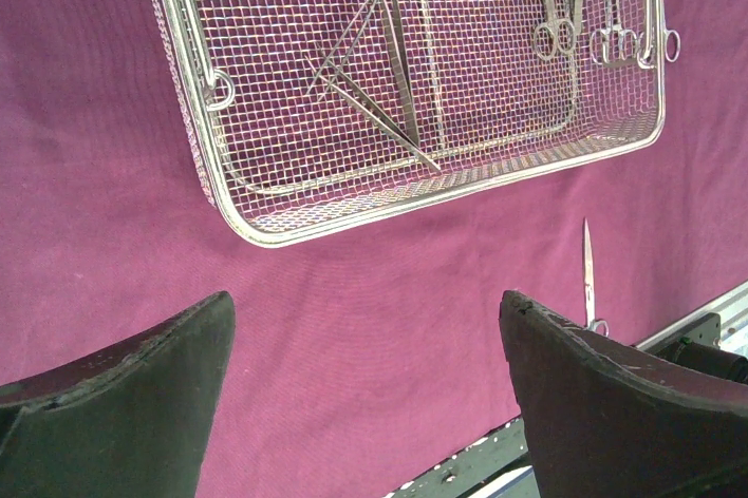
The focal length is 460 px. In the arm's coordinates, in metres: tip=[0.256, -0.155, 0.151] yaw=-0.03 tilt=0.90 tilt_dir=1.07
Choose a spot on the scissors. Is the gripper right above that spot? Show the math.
Scissors: at (547, 33)
Going straight down, the gripper lands at: (251, 255)
Gap right in the picture ≈ 0.247 m
Gap up in the picture ≈ 0.166 m
Picture right, in the arm's axes = (cos(yaw), sin(yaw)) = (cos(-0.03), sin(-0.03)) = (1.000, -0.030)
Picture up, in the arm's axes = (-sin(yaw), cos(yaw)) = (0.030, 1.000)
Move = gap right · picture right + gap up · picture up = 0.247 · (1.000, -0.030) + 0.166 · (0.030, 1.000) = (0.252, 0.159) m
Goal = tip + move = (0.256, -0.155) + (0.252, 0.159) = (0.508, 0.004) m
Length of the move = √(0.252² + 0.159²) = 0.298 m
Lined up (within 0.02 m)? 0.298 ≥ 0.02, so no
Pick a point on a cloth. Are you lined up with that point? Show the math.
Cloth: at (77, 240)
Going straight down, the gripper lands at: (251, 255)
Gap right in the picture ≈ -0.087 m
Gap up in the picture ≈ 0.014 m
Picture right, in the arm's axes = (cos(yaw), sin(yaw)) = (cos(-0.03), sin(-0.03)) = (1.000, -0.030)
Picture up, in the arm's axes = (-sin(yaw), cos(yaw)) = (0.030, 1.000)
Move = gap right · picture right + gap up · picture up = -0.087 · (1.000, -0.030) + 0.014 · (0.030, 1.000) = (-0.087, 0.017) m
Goal = tip + move = (0.256, -0.155) + (-0.087, 0.017) = (0.169, -0.138) m
Length of the move = √((-0.087)² + 0.017²) = 0.089 m
Lined up (within 0.02 m)? 0.089 ≥ 0.02, so no
